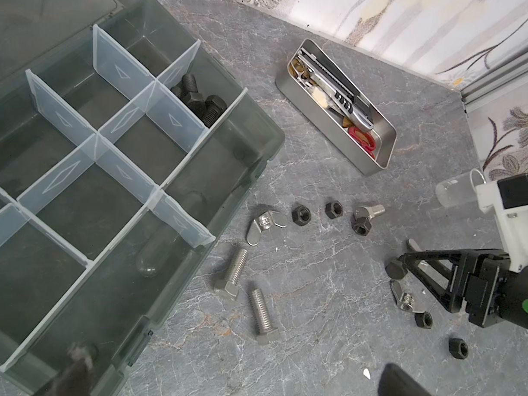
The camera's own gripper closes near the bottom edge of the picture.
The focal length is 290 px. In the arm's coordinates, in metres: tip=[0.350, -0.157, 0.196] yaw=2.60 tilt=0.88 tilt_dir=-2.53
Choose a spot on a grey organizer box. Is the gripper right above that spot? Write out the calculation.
Grey organizer box: at (7, 177)
Where the gripper would land: (146, 339)
Offset right in the image ≈ -0.115 m
Offset up in the image ≈ 0.118 m
Image right, in the arm's axes = (cos(yaw), sin(yaw)) = (cos(2.60), sin(2.60)) = (-0.857, 0.516)
Image up, in the arm's axes = (-sin(yaw), cos(yaw)) = (-0.516, -0.857)
Move = offset right · image right + offset up · image up = -0.115 · (-0.857, 0.516) + 0.118 · (-0.516, -0.857) = (0.038, -0.160) m
Goal = tip + move = (0.350, -0.157) + (0.038, -0.160) = (0.388, -0.317) m
Length of the move = √(0.038² + (-0.160)²) = 0.164 m
Lined up (within 0.02 m)? 0.164 ≥ 0.02, so no
